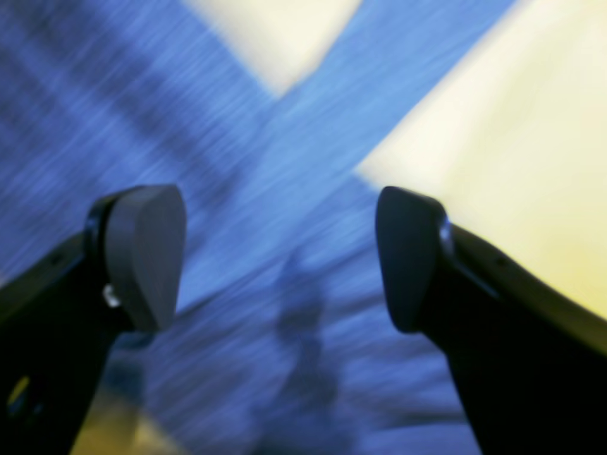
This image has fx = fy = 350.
**Question:** Looking at this photo, is the spot at (x=475, y=282) or the spot at (x=422, y=102) farther from where the picture was taken?
**Answer:** spot at (x=422, y=102)

**Question:** depth from camera for the spot at (x=414, y=74)
I need it in cm. Digits only.
**Answer:** 20.8

**Question:** Depth of the spot at (x=441, y=398) from the viewer in cm? Digits only.
**Answer:** 19.1

**Question:** Distance of the spot at (x=372, y=191) from the lens in cm? Digits only.
**Answer:** 20.3

**Question:** Give the depth of the spot at (x=466, y=150) relative to the camera. I need it in cm. Digits only.
**Answer:** 21.7

**Question:** Report the depth value at the spot at (x=415, y=396). I need it in cm. Digits only.
**Answer:** 19.0

